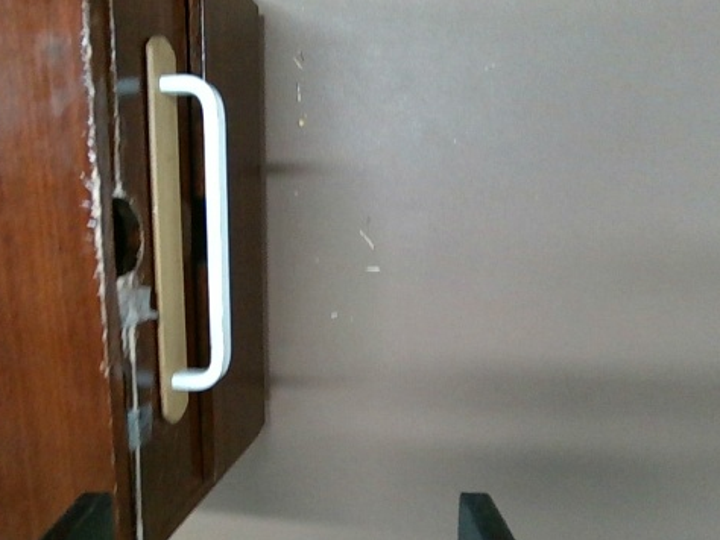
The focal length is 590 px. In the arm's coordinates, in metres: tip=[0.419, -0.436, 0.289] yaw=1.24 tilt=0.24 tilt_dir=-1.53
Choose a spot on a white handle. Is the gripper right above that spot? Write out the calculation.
White handle: pixel (192, 381)
Going straight down, the gripper lands at: (396, 300)
Error right in the picture: about -0.091 m
Error up in the picture: about -0.013 m
Picture right, in the arm's axes = (cos(yaw), sin(yaw)) = (cos(1.24), sin(1.24)) = (0.325, 0.946)
Picture up, in the arm's axes = (-sin(yaw), cos(yaw)) = (-0.946, 0.325)
Move = error right * picture right + error up * picture up = -0.091 * (0.325, 0.946) + (-0.013) * (-0.946, 0.325) = (-0.017, -0.090) m
Target = tip + move = (0.419, -0.436) + (-0.017, -0.090) = (0.402, -0.526) m
Length of the move = sqrt((-0.017)^2 + (-0.090)^2) = 0.092 m
Lined up (within 0.02 m)? 0.092 >= 0.02, so no
